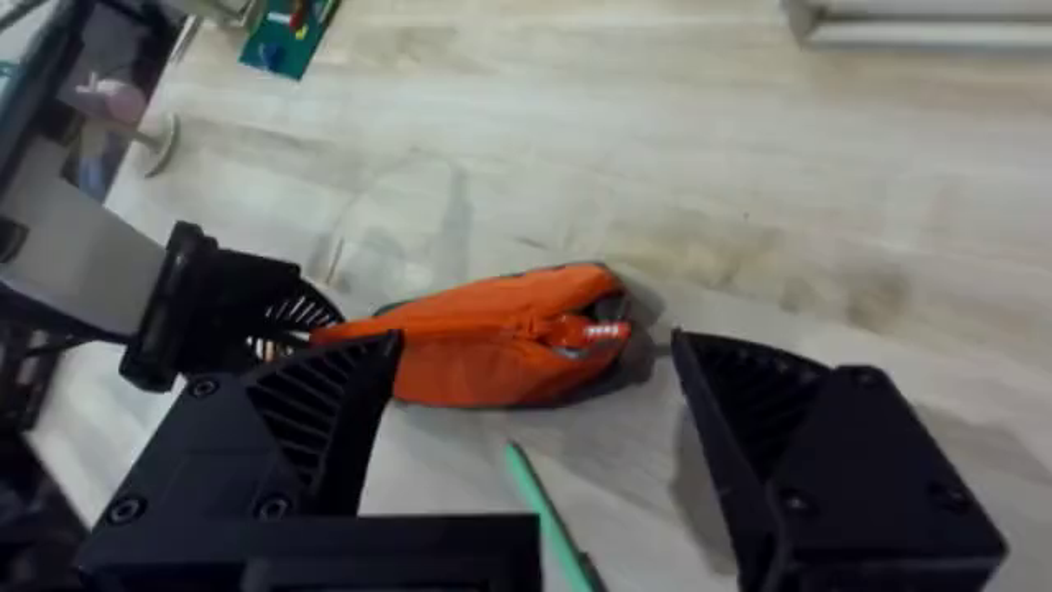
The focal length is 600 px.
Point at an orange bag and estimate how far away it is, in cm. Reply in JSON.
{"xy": [516, 336], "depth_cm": 33.4}
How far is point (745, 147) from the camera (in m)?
0.381
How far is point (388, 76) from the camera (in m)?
0.606
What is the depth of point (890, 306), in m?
0.313
